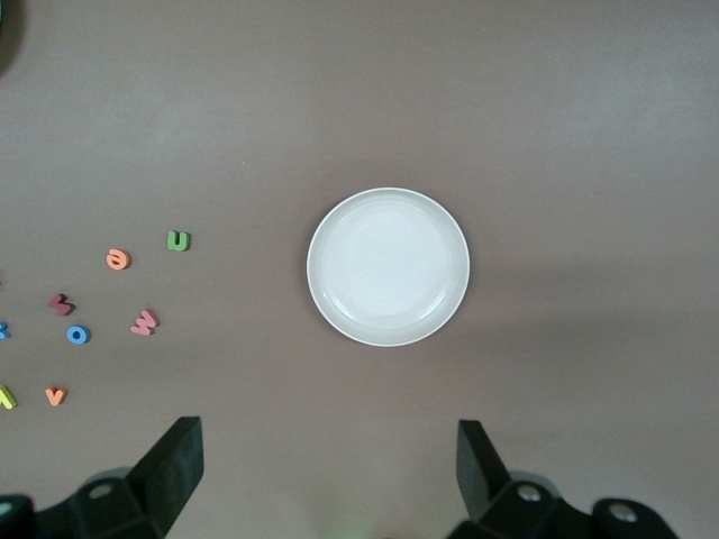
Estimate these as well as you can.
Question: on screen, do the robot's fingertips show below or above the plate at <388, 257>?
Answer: below

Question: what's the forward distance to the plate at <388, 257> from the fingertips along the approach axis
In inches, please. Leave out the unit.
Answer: 15.3

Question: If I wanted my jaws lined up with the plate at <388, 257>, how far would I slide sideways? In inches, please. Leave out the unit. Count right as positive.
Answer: 1.8

